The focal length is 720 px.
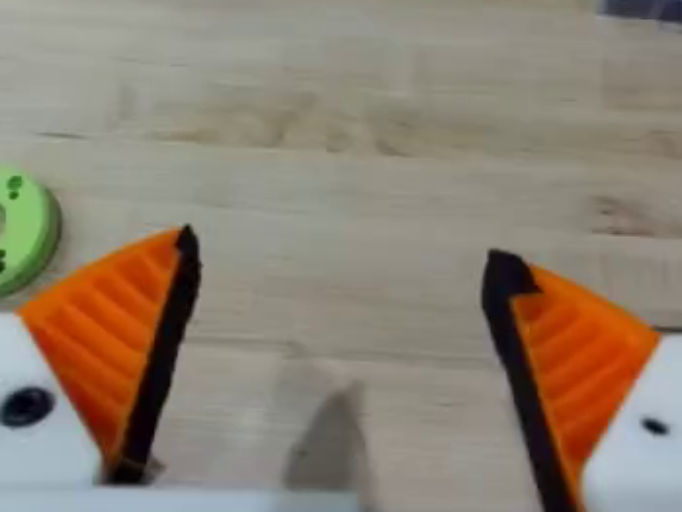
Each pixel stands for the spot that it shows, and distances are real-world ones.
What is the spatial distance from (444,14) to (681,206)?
0.679 ft

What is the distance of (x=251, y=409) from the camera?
41.1 cm

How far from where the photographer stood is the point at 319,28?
1.661 feet

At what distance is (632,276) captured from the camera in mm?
430

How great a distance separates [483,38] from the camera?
1.634ft

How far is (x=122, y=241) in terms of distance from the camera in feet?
1.480

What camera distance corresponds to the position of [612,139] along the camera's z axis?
465 mm

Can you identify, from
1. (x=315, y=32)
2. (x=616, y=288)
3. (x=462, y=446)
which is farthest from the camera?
(x=315, y=32)

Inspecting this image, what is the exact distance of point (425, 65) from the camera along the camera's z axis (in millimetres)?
491

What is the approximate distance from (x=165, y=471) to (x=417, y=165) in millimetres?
239

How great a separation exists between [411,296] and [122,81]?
25.3 cm

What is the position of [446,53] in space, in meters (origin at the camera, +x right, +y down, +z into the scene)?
(0.074, -0.142, 0.494)

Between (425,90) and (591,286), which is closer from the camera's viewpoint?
(591,286)

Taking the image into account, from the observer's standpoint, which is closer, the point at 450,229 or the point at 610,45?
the point at 450,229

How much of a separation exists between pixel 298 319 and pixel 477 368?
108mm

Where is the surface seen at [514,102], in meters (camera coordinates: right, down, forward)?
(0.117, -0.104, 0.477)

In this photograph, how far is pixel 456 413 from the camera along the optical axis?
0.406 meters

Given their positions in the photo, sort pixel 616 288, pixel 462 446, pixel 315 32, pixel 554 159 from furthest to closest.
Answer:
1. pixel 315 32
2. pixel 554 159
3. pixel 616 288
4. pixel 462 446

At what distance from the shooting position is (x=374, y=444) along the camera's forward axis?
401 mm

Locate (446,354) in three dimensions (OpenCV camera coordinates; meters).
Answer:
(0.061, 0.057, 0.418)

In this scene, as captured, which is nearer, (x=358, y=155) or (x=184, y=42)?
(x=358, y=155)

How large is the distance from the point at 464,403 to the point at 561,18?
0.928 ft

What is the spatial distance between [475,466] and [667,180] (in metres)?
0.217
